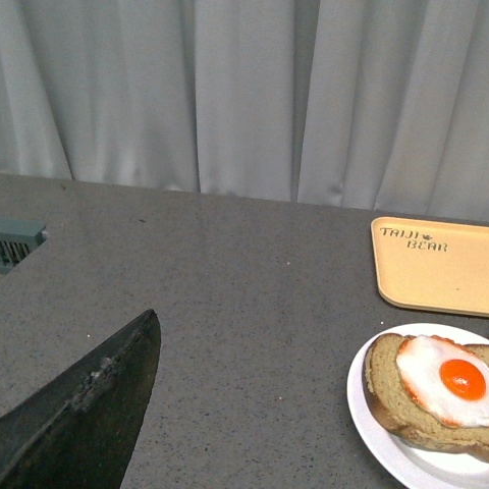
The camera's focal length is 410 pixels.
**Question:** Gripper-to-plate at column 423, row 469 alignment offset, please.
1) 10.0 centimetres to the left, 25.5 centimetres down
2) 10.0 centimetres to the right, 25.5 centimetres down
3) 10.0 centimetres to the right, 25.5 centimetres up
4) 10.0 centimetres to the left, 25.5 centimetres up
**Answer:** 2

**Question:** What is the depth gap between the gripper fingertips and the plate at column 423, row 469, along the approach direction only?
1) 6.0 centimetres
2) 45.3 centimetres
3) 23.1 centimetres
4) 11.8 centimetres
**Answer:** 4

